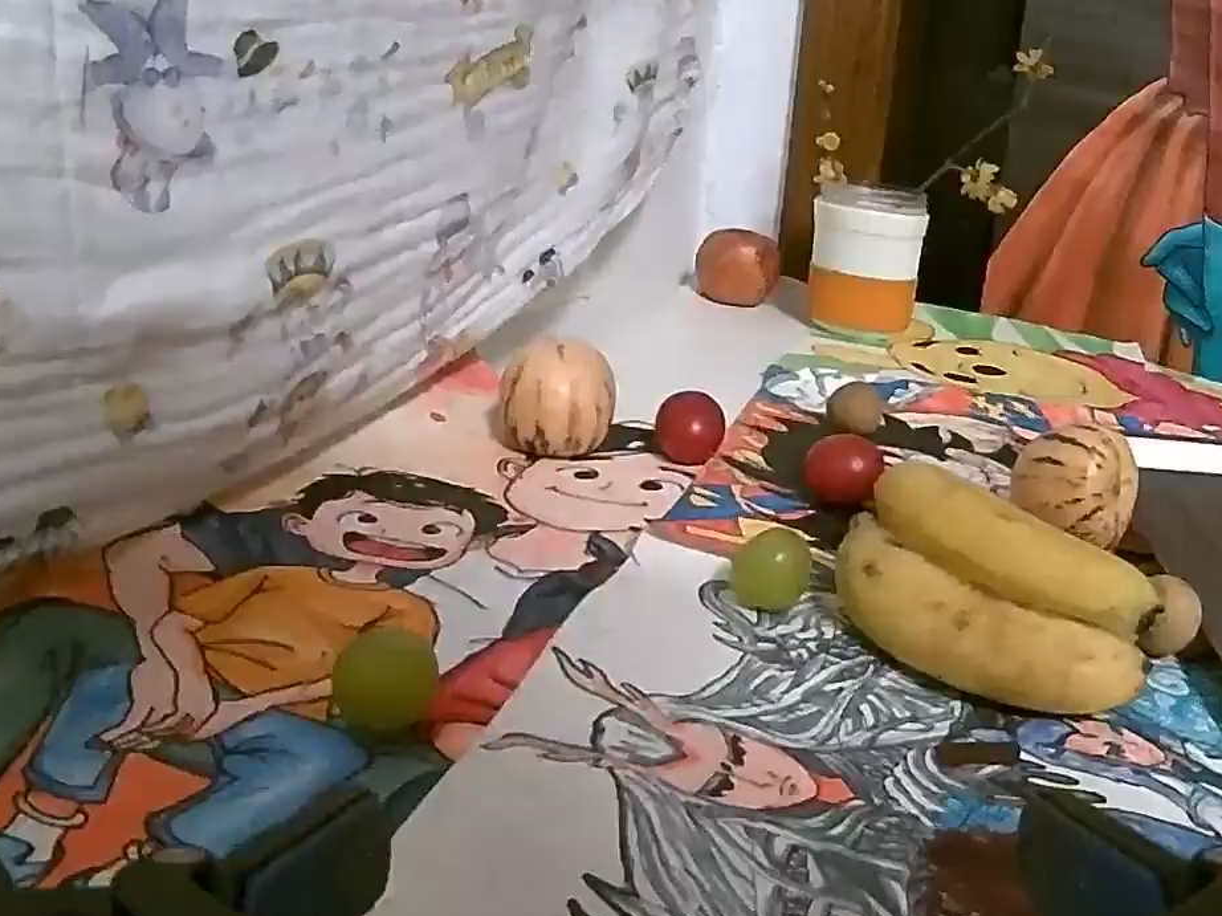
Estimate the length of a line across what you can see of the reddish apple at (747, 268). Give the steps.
Physical size ≈ 6.7 cm
Endpoints: (693, 261), (779, 273)
Size in pixels = √((779 - 693)² + (273 - 261)²) = 87 px
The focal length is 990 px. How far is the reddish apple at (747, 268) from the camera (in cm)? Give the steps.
Distance = focal length · physical size / size in pixels = 990 · 6.7 / 87 = 76.2 cm
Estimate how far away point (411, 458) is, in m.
0.393
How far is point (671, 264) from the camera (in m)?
0.755
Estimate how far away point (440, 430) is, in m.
0.418
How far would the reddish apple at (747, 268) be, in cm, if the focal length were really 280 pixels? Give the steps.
Distance = focal length · physical size / size in pixels = 280 · 6.7 / 87 = 21.6 cm
